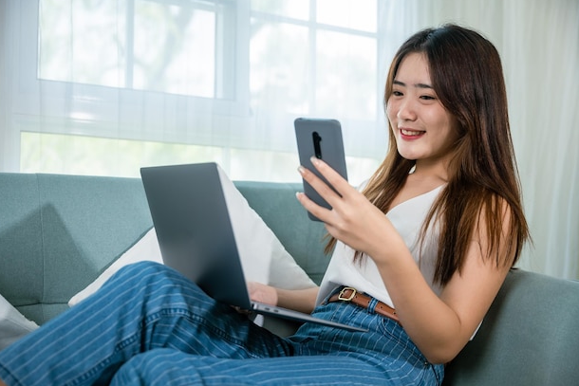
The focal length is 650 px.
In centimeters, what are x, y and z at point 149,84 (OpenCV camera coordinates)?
(-49, -38, 228)

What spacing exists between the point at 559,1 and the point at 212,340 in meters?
2.95

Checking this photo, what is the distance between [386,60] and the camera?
2815 mm

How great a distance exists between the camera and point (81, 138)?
2.17 metres

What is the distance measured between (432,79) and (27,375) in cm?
95

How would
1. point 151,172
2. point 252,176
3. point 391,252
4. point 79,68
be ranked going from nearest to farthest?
point 391,252
point 151,172
point 79,68
point 252,176

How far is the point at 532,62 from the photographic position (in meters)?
3.27

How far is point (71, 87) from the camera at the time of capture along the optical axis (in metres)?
2.12

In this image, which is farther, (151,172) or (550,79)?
(550,79)

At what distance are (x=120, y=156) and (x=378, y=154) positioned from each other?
1109 millimetres

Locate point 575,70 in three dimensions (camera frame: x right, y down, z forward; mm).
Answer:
(1490, -637, 3403)

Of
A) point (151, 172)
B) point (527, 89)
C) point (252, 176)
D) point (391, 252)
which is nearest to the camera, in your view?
point (391, 252)

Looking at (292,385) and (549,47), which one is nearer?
(292,385)

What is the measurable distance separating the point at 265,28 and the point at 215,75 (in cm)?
29

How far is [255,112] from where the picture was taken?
2.50m

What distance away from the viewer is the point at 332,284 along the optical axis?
147 centimetres

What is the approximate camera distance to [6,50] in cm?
202

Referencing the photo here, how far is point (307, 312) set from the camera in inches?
61.3

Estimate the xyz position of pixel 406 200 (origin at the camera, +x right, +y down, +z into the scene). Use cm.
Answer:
(26, 2, 147)

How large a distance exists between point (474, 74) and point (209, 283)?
693 mm

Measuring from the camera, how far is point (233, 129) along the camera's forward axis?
2455 mm

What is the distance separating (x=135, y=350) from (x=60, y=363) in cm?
12

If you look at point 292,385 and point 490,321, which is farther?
point 490,321
